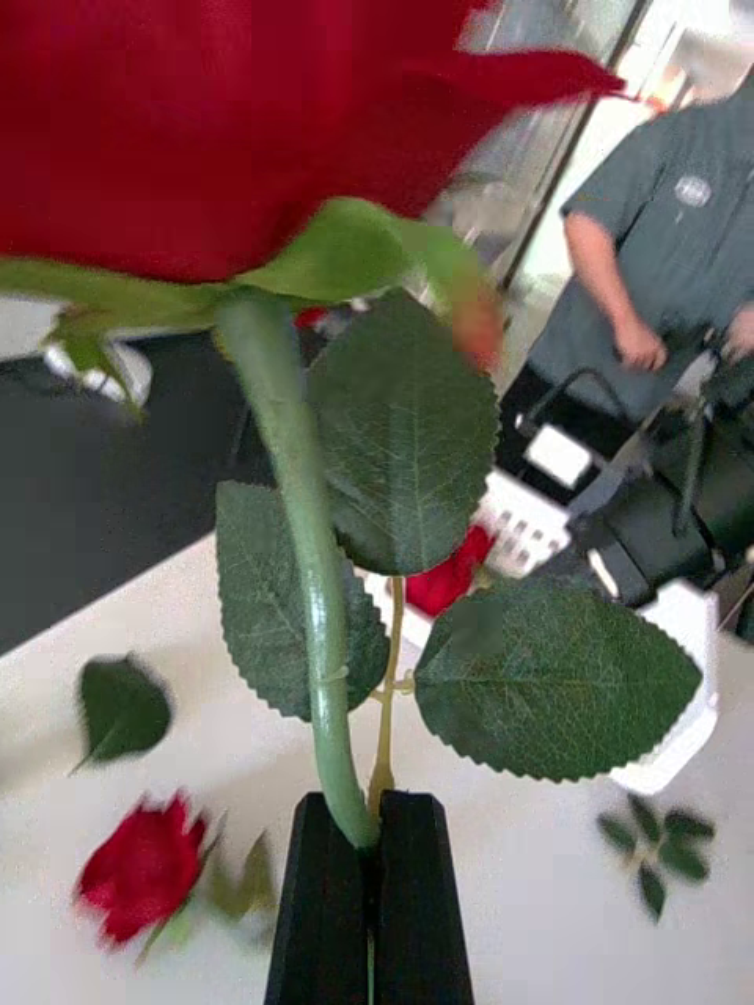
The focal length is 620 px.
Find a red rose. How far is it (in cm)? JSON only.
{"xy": [148, 867], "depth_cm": 37.2}
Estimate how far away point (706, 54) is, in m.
3.858
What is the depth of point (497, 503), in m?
0.858
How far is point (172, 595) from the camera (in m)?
0.626
